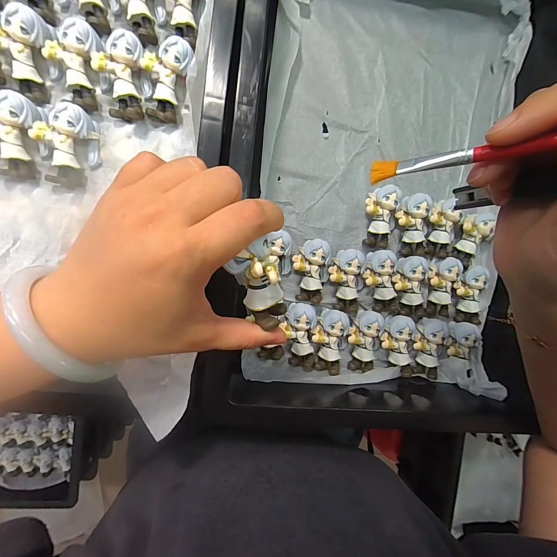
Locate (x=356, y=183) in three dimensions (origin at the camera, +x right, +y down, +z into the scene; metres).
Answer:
(0.084, -0.101, 0.314)

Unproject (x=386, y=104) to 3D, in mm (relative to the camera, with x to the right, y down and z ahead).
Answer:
(115, -182, 311)

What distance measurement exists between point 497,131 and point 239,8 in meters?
0.199

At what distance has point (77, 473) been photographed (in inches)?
24.52

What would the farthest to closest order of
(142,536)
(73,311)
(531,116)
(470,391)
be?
(470,391), (142,536), (73,311), (531,116)

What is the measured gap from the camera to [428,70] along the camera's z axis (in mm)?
315

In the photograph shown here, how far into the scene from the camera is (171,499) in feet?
0.594

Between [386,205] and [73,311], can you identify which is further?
[386,205]

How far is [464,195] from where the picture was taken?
0.193 m

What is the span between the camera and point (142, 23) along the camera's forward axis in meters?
0.250

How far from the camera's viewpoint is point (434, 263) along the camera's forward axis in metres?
0.318

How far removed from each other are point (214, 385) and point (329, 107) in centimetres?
30.2

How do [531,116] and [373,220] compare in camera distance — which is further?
[373,220]

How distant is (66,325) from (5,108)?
205 mm

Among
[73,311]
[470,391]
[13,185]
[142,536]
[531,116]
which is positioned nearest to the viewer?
[531,116]

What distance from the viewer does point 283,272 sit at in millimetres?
303

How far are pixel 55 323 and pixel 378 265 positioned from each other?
0.261m

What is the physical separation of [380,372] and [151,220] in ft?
0.860

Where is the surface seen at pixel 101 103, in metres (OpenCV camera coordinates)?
(-0.152, -0.150, 0.260)

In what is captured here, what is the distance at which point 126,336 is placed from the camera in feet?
0.434

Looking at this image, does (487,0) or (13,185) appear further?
(487,0)

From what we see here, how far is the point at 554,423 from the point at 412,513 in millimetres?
130

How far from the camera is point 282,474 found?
0.690 feet
